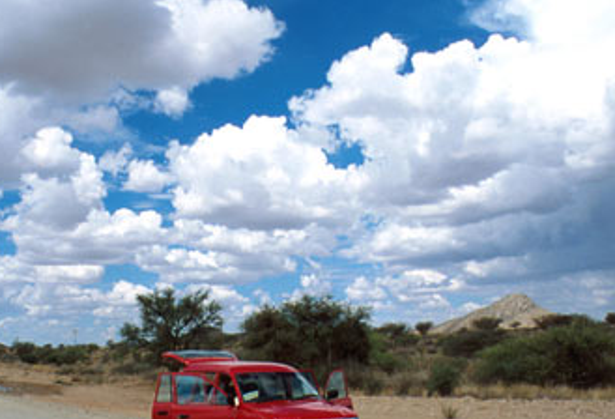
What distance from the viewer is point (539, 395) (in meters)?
25.1

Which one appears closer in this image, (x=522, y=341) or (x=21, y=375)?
(x=522, y=341)

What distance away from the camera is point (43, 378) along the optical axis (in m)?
59.5

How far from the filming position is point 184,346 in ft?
160

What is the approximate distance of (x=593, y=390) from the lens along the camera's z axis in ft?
82.0

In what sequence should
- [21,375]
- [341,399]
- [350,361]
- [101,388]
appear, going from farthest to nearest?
[21,375] → [101,388] → [350,361] → [341,399]

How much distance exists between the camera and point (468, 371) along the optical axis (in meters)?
33.6

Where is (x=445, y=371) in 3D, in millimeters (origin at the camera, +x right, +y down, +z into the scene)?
(5312, 6321, 28997)

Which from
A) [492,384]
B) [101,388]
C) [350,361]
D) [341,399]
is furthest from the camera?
[101,388]

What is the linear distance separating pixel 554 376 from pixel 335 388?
17.9 meters

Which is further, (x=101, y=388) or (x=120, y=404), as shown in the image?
(x=101, y=388)

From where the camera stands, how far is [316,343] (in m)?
39.6

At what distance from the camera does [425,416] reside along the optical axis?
869 inches

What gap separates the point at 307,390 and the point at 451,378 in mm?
17786

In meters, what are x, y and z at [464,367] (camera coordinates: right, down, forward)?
(7.73, 7.91, 37.23)

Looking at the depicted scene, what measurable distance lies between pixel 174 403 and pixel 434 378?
58.6 feet

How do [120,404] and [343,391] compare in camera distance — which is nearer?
[343,391]

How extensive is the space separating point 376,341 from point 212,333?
12.8 meters

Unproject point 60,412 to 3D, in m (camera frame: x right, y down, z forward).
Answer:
(-9.16, 7.54, 26.13)

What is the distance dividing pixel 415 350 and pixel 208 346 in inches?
709

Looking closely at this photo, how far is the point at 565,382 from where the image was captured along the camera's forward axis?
27.4 meters

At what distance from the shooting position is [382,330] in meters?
76.8

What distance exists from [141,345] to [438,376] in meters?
26.0
